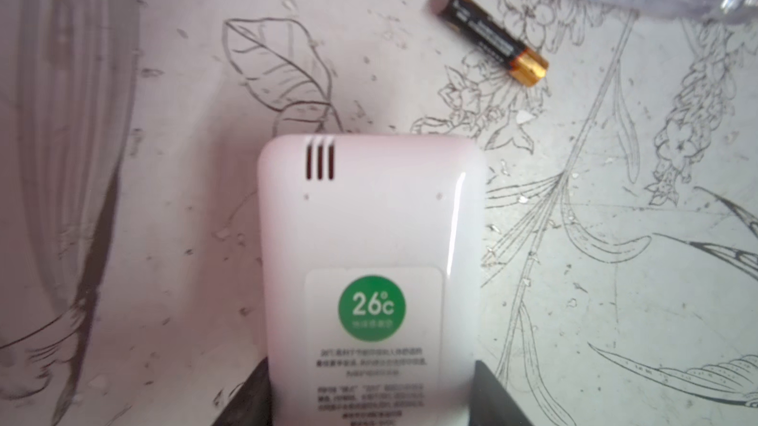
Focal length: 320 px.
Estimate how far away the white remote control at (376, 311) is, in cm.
7.8
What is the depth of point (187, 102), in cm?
11.4
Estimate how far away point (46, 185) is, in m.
0.112
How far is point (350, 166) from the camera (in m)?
0.071
